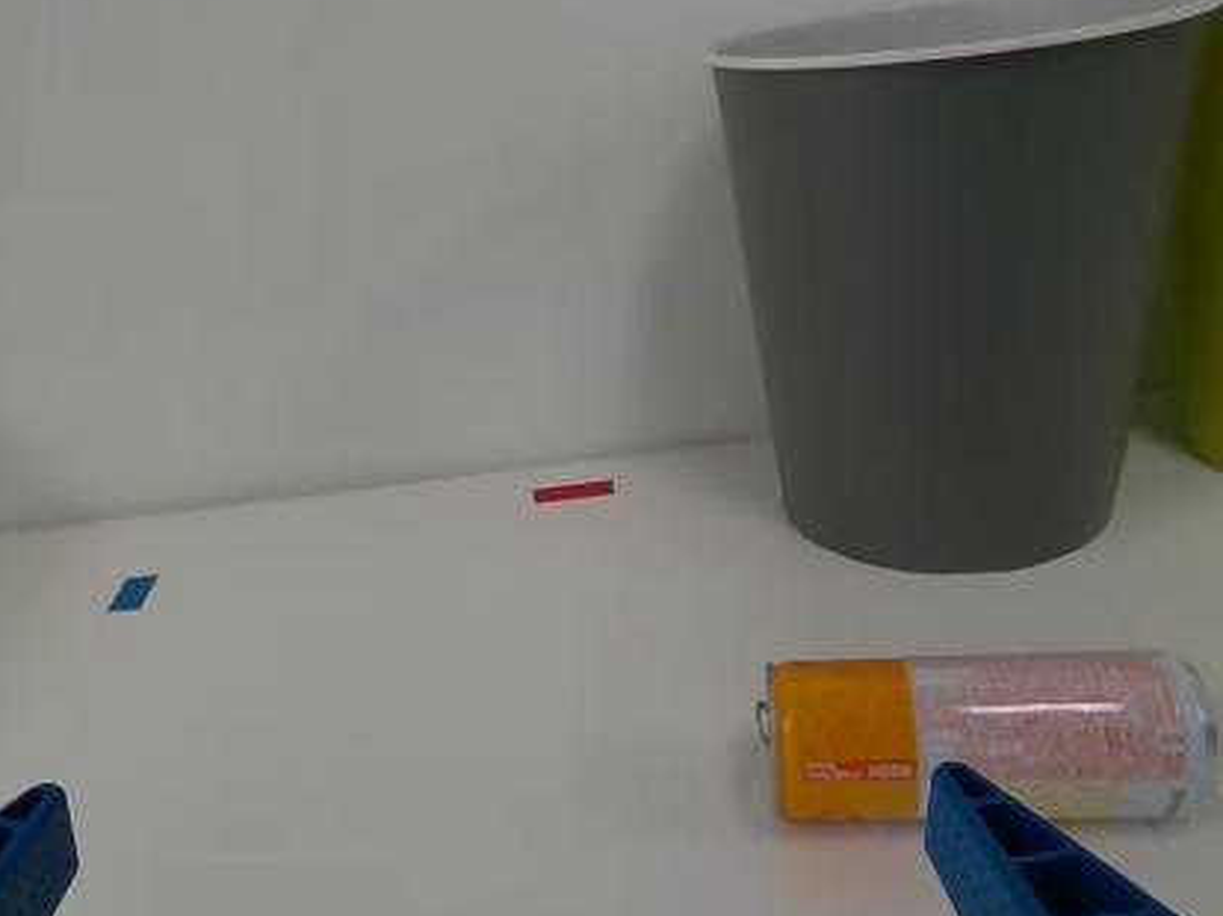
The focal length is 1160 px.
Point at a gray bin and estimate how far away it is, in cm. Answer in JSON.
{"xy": [952, 302], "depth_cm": 46.1}
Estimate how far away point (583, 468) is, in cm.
68.7
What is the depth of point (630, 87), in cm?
60.6
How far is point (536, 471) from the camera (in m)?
0.693
